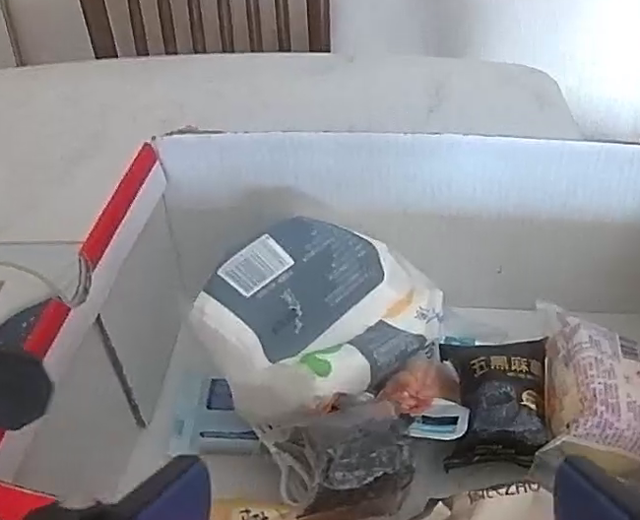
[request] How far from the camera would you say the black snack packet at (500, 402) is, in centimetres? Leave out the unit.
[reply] 31.6
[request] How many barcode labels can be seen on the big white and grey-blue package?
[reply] There is one barcode label on it.
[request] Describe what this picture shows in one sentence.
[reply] An open white cardboard box with red edges sits on a pale table, holding a large white and grey-blue package and several smaller wrapped items, with dark gripper tips at the bottom of the view.
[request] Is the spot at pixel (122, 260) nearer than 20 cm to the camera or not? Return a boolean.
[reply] False
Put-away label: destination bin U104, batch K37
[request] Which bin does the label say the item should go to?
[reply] Bin U104
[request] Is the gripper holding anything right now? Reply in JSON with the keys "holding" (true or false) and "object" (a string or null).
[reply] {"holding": false, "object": null}
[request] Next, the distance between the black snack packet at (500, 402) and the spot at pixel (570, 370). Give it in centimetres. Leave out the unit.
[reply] 3.4
